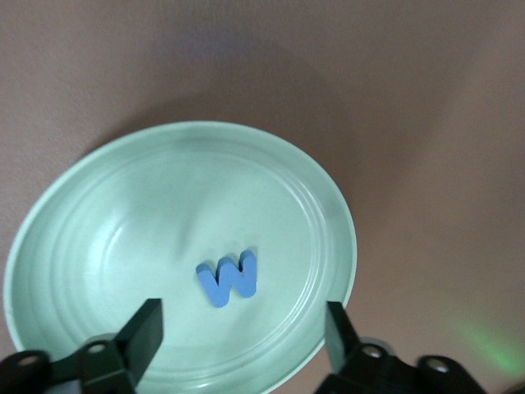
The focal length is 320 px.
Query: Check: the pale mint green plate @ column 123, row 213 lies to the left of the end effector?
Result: Yes.
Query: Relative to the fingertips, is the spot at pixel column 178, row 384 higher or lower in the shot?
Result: Lower.
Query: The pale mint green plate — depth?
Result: Approximately 178 mm.
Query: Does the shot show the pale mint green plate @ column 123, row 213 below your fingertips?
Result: No.
